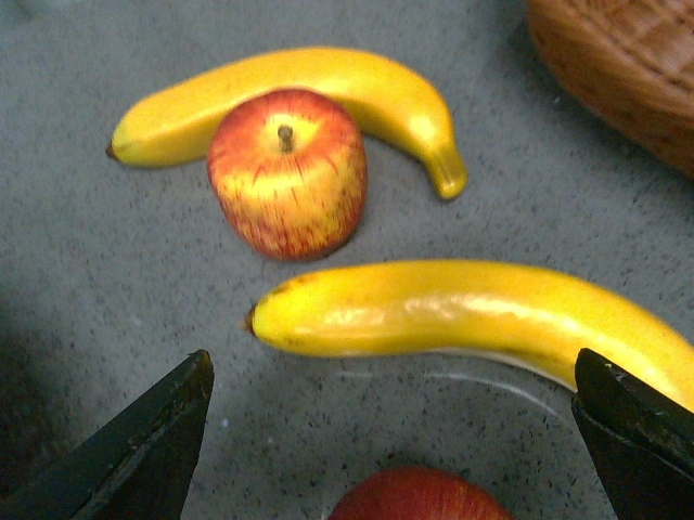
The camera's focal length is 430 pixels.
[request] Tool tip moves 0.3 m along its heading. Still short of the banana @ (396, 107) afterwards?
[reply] no
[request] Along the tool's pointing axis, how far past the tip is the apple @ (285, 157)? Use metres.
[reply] 0.089 m
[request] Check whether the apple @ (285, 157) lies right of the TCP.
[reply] no
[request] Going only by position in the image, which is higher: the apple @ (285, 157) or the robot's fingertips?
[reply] the apple @ (285, 157)
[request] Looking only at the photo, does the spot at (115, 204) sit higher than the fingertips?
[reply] yes
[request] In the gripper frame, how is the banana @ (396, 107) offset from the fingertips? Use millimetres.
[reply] 16 mm to the right; 30 mm up; 150 mm forward
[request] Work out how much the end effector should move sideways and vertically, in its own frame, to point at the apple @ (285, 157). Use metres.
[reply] 0.032 m to the left; 0.022 m up
